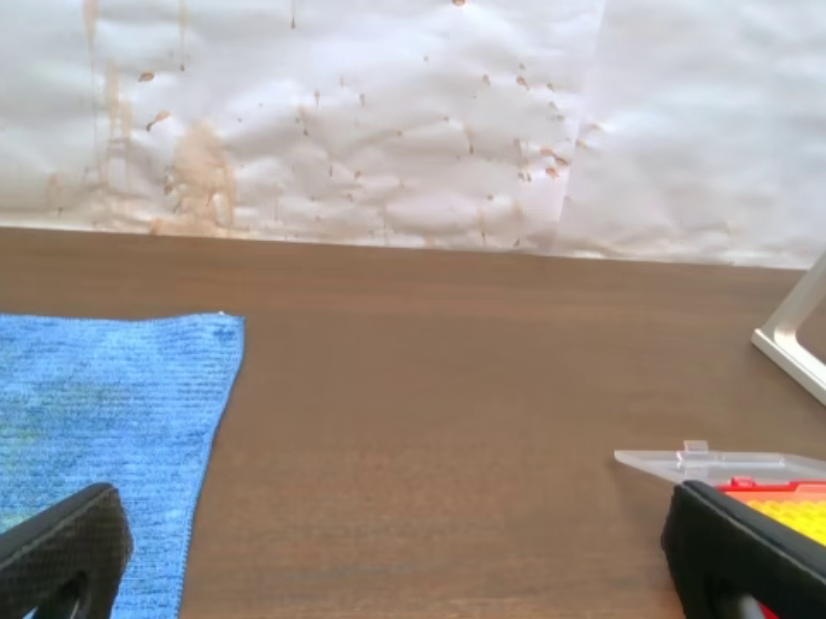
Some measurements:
The gap from the gripper tips to the cloth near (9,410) is around 336 mm.
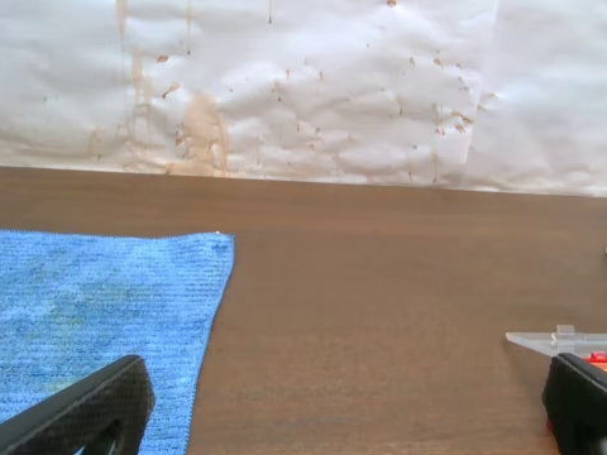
The gap from the gripper tips to the cloth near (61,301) is around 340 mm.
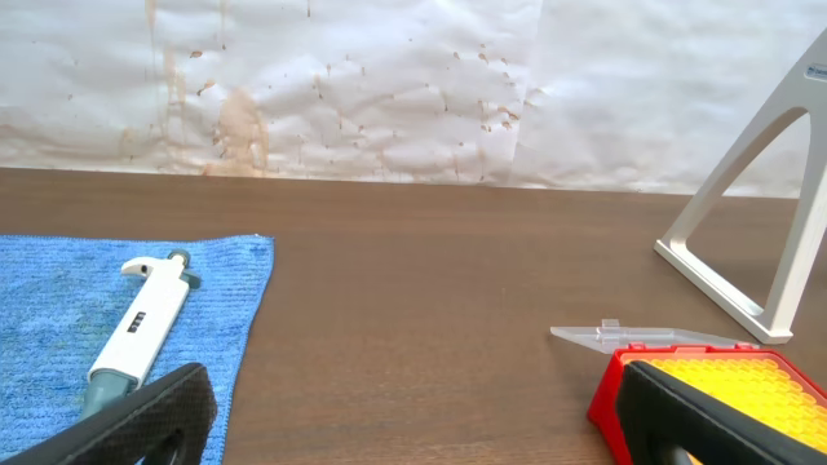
The gap from the gripper tips to the cloth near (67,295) is around 373 mm.
